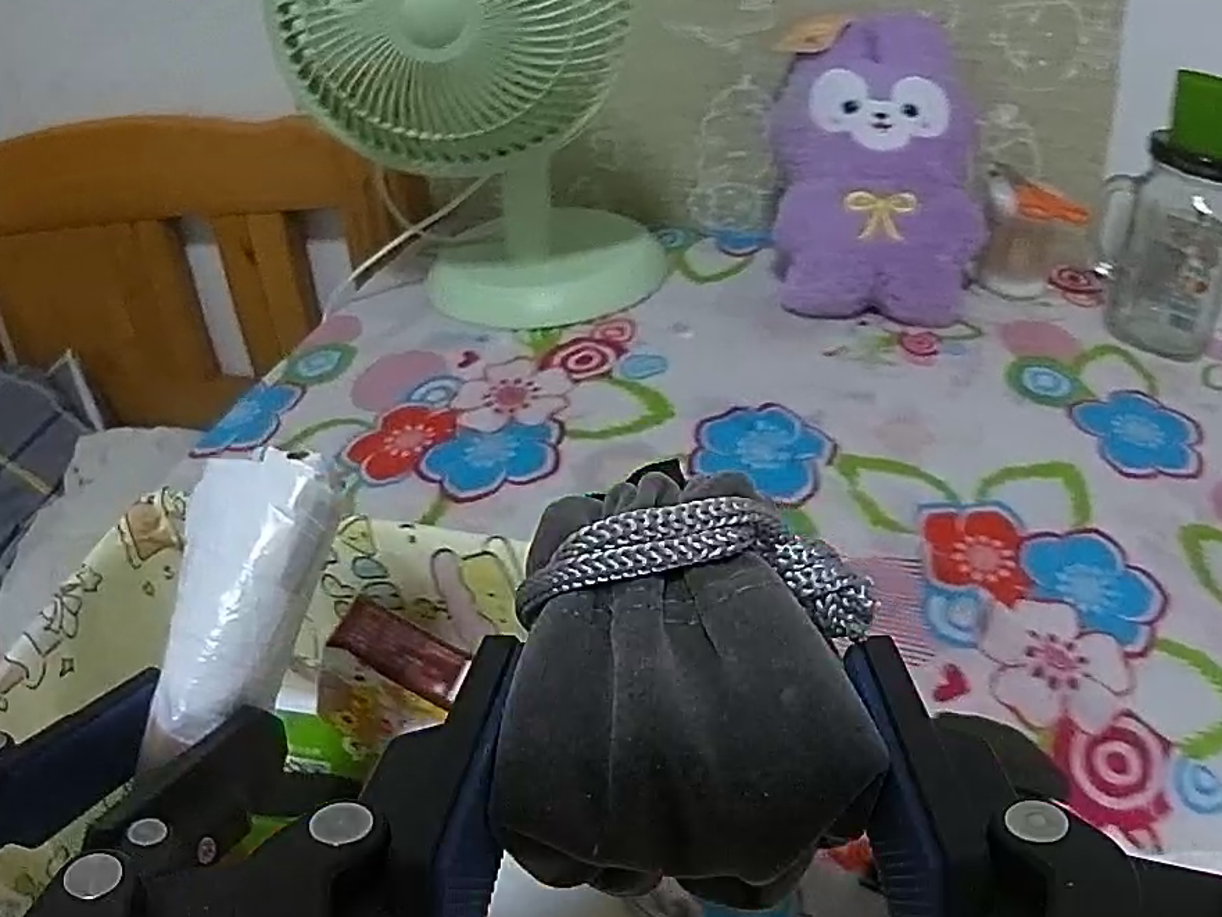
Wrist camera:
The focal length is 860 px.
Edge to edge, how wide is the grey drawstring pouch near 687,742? It measures about 4.2 centimeters.
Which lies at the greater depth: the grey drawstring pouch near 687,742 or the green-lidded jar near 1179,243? Farther: the green-lidded jar
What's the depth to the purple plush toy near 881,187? I'd say 50.9 centimeters.
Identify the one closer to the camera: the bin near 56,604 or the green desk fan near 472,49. The bin is the nearer one.
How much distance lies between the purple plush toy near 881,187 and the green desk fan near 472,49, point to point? Approximately 26.1 centimeters.
